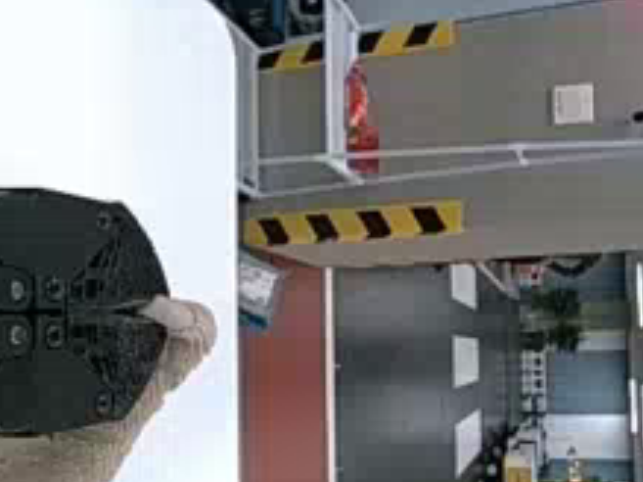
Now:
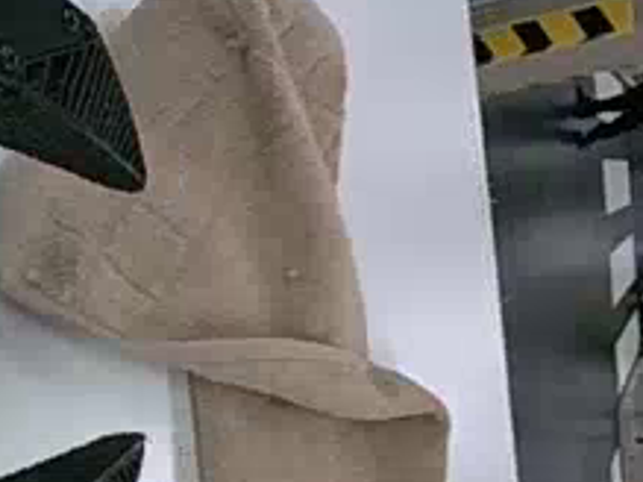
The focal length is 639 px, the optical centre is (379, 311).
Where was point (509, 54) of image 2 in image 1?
[353, 235]
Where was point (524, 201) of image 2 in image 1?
[371, 369]
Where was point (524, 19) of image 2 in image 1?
[367, 207]
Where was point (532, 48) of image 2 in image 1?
[374, 234]
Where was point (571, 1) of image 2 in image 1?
[411, 199]
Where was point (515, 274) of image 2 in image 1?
[355, 441]
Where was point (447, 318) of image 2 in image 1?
out of view
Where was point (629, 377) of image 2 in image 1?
out of view
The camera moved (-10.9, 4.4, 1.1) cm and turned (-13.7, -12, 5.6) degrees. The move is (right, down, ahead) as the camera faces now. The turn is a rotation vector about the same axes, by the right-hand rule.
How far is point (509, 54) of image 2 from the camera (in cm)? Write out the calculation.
In image 1: (353, 235)
Lens distortion: small
With the camera's turn undone = (353, 235) rotated by (13.7, 12, -5.6) degrees = (475, 66)
Shift in x = 475 - 509 = -34 px
Pixels from centre = 475 - 379 = 96 px
Depth = (focal length · move right - pixels from centre · move ahead) / shift = (639 · (-10.9) - 96 · 1.1) / (-34) = (-6965.1 - 105.6) / (-34) = -7070.7 / (-34) = 208.0 cm
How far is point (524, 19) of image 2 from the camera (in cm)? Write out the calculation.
In image 1: (367, 207)
Lens distortion: small
With the camera's turn undone = (367, 207) rotated by (13.7, 12, -5.6) degrees = (488, 32)
Shift in x = 488 - 524 = -36 px
Pixels from centre = 488 - 379 = 109 px
Depth = (focal length · move right - pixels from centre · move ahead) / shift = (639 · (-10.9) - 109 · 1.1) / (-36) = (-6965.1 - 119.9) / (-36) = -7085 / (-36) = 196.8 cm
